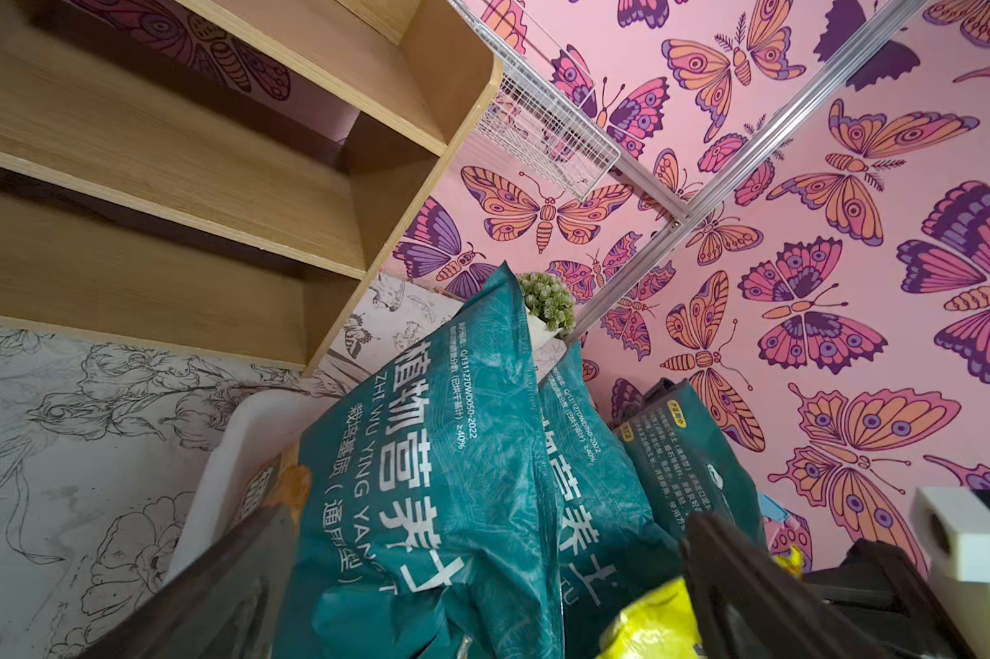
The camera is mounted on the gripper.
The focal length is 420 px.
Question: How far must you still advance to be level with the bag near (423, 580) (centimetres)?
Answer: 6.7

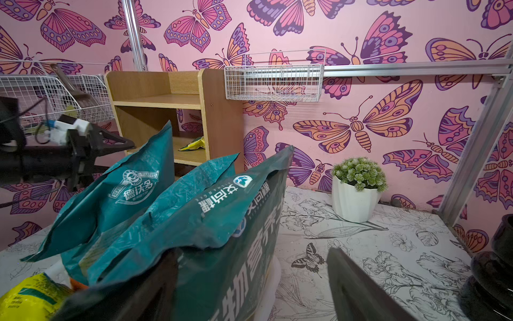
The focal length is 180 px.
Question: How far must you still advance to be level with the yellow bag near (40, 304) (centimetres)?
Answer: 4.8

